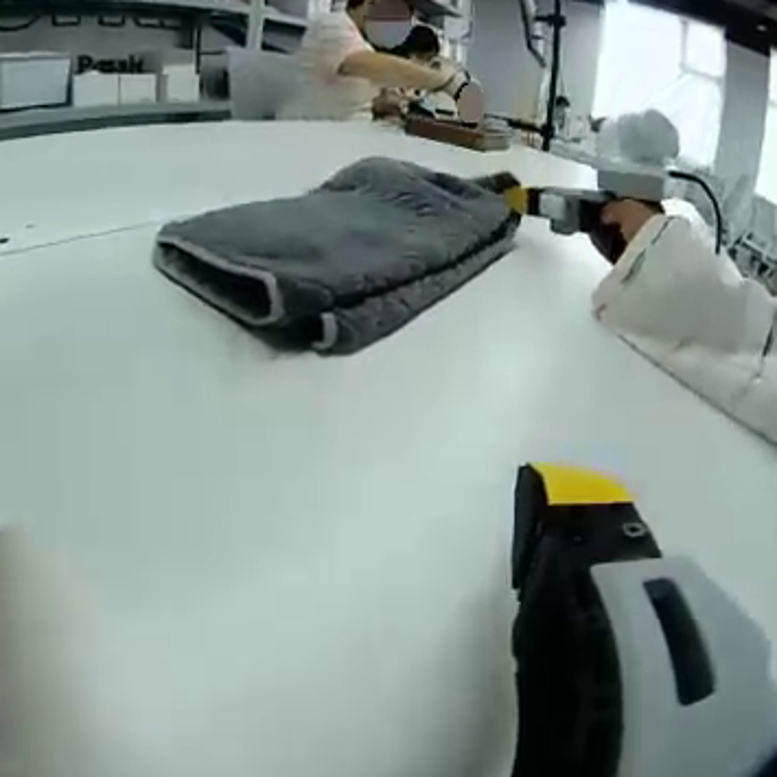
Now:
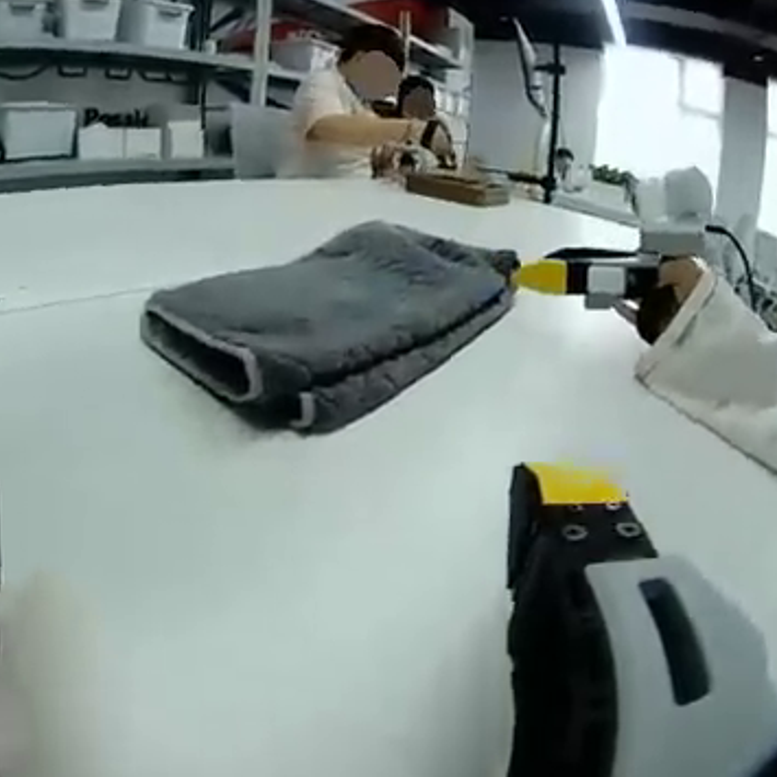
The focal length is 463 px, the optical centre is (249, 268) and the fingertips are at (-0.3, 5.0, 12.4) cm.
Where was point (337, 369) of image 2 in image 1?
[356, 291]
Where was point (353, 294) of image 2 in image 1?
[364, 223]
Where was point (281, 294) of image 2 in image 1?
[294, 222]
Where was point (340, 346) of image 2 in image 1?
[357, 272]
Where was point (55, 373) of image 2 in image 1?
[69, 306]
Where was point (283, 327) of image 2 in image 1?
[299, 253]
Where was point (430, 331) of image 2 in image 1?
[441, 261]
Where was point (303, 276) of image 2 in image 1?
[313, 207]
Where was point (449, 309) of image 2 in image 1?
[458, 241]
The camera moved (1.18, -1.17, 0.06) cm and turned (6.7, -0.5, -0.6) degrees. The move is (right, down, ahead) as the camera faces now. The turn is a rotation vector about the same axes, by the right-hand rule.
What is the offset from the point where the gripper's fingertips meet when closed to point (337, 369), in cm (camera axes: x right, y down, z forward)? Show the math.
Same point in image 1: (356, 291)
Lens distortion: small
With the camera's turn undone = (356, 291) rotated by (-6.7, 0.5, 0.6) degrees = (361, 347)
Parallax in x = 361 - 337 = 24 px
Pixels from centre = 361 - 249 = 112 px
Depth = (focal length · move right - pixels from centre · move ahead) / parallax = (463 · 1.18 - 112 · 0.06) / 24 = (546.34 - 6.72) / 24 = 539.62 / 24 = 22.5 cm
Right of the camera ≈ 4.4 cm
Down from the camera ≈ 5.0 cm
From the fingertips = (right, down, depth) - fingertips = (4.4, 5.0, 22.5) - (-0.3, 5.0, 12.4) = (4.7, 0.0, 10.1) cm
If I closed now, would that point be between the fingertips? no
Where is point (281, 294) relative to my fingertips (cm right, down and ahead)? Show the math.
Same point in image 1: (294, 222)
Lens distortion: small
With the camera's turn undone = (294, 222) rotated by (-6.7, 0.5, 0.6) degrees = (298, 277)
Parallax in x = 298 - 281 = 17 px
Pixels from centre = 298 - 249 = 49 px
Depth = (focal length · move right - pixels from centre · move ahead) / parallax = (463 · 1.18 - 49 · 0.06) / 17 = (546.34 - 2.94) / 17 = 543.4 / 17 = 32.0 cm
Right of the camera = (x - centre x) · depth / focal length = (281 - 249) · 32.0 / 463 = 2.2 cm
Down from the camera = (y - centre y) · depth / focal length = (294 - 268) · 32.0 / 463 = 1.8 cm
From the fingertips = (right, down, depth) - fingertips = (2.2, 1.8, 32.0) - (-0.3, 5.0, 12.4) = (2.5, -3.2, 19.6) cm
If I closed now, would that point be between the fingertips? no
